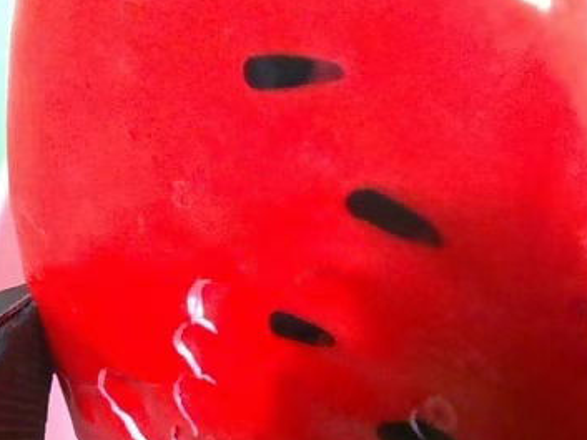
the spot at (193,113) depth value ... 0.064 meters.
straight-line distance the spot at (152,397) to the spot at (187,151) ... 0.028 meters.
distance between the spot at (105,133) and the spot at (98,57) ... 0.008 meters.
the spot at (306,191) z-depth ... 0.064 meters.
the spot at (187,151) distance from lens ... 0.065 meters.
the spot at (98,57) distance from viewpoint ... 0.065 meters.
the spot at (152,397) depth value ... 0.071 meters.
